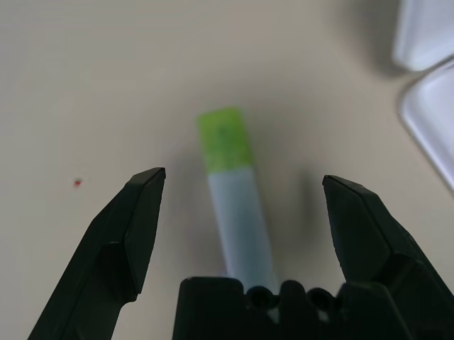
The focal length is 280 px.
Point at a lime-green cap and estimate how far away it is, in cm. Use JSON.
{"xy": [221, 127], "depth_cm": 15.4}
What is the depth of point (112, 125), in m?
0.177
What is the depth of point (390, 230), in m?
0.081
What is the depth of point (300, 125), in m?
0.160
